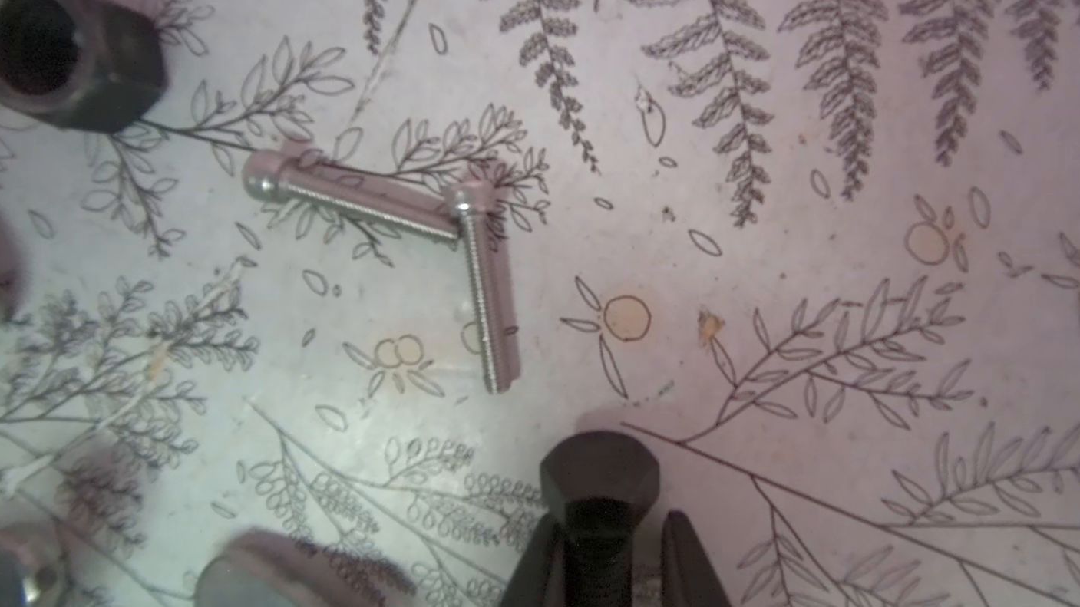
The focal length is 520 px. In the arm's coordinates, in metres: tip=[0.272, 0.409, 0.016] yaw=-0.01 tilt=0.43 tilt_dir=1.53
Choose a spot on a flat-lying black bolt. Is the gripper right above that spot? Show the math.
Flat-lying black bolt: at (599, 496)
Where the gripper would land: (618, 549)
Gap right in the image ≈ -0.003 m
Gap up in the image ≈ 0.014 m
Image right, in the arm's axes = (cos(yaw), sin(yaw)) = (cos(-0.01), sin(-0.01)) = (1.000, -0.010)
Image up, in the arm's axes = (-sin(yaw), cos(yaw)) = (0.010, 1.000)
Move = gap right · image right + gap up · image up = -0.003 · (1.000, -0.010) + 0.014 · (0.010, 1.000) = (-0.003, 0.014) m
Target = tip + move = (0.272, 0.409) + (-0.003, 0.014) = (0.269, 0.423) m
Distance to move = √((-0.003)² + 0.014²) = 0.014 m
Lined up (within 0.02 m)? 0.014 < 0.02, so yes
